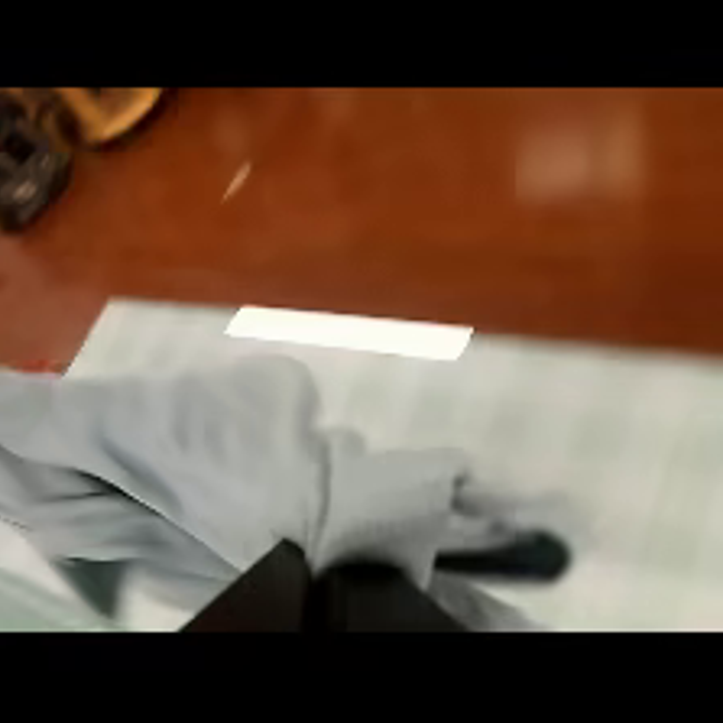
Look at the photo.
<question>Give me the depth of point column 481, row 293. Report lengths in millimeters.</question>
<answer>About 771mm from the camera.</answer>
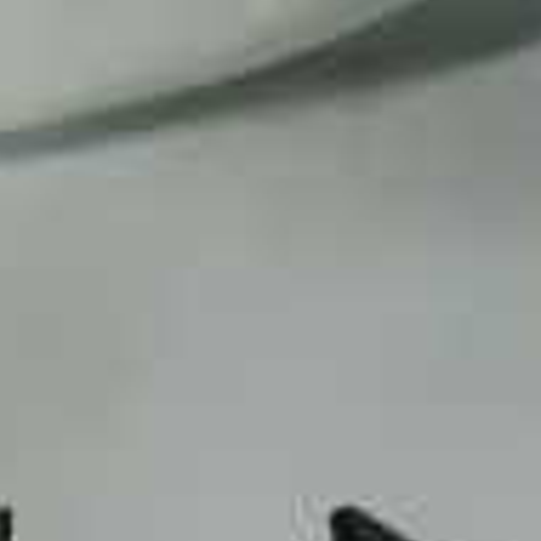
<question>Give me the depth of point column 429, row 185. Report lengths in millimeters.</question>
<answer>About 238mm from the camera.</answer>
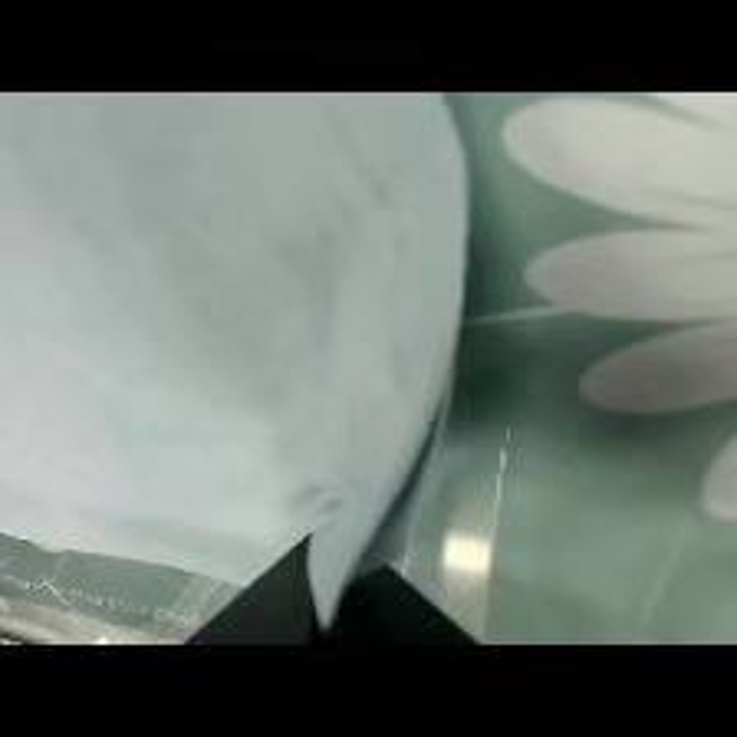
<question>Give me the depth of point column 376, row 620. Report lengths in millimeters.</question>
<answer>About 140mm from the camera.</answer>
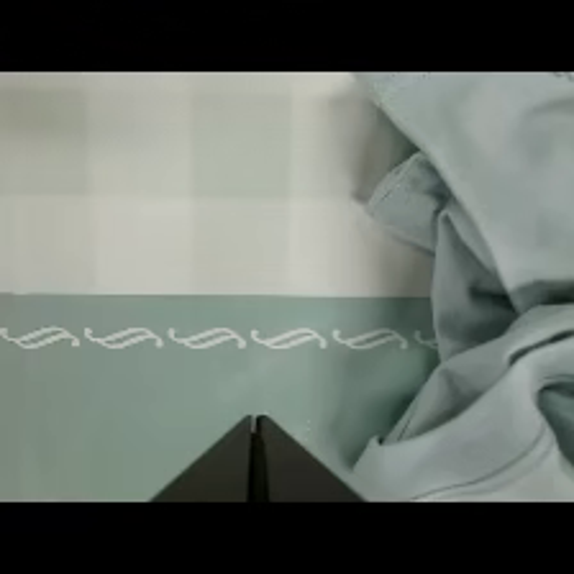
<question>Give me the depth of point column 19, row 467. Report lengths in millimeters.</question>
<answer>About 272mm from the camera.</answer>
